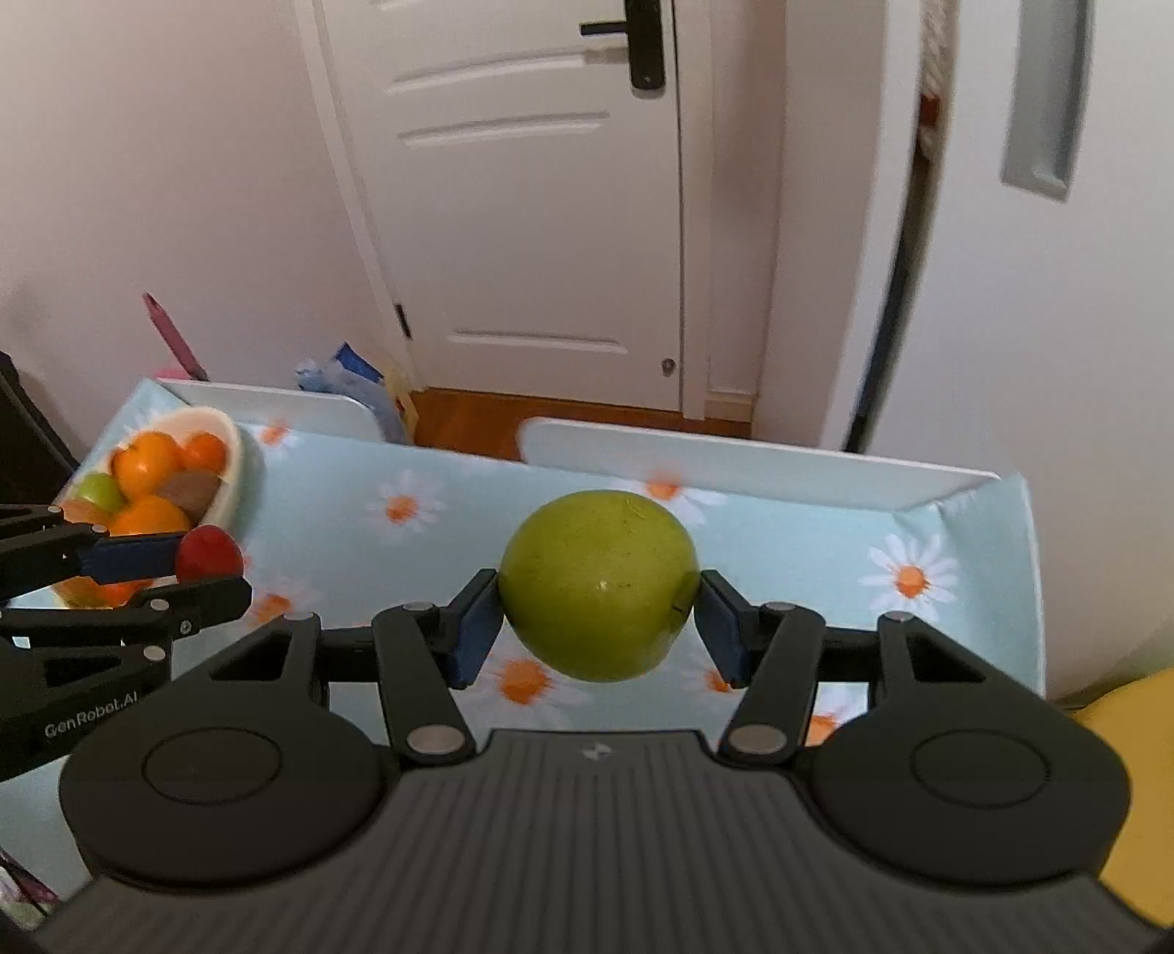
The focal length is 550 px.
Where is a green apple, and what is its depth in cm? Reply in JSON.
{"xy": [596, 581], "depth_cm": 11.3}
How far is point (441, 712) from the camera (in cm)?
6.3
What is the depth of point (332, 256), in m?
1.21
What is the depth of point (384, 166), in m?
1.12
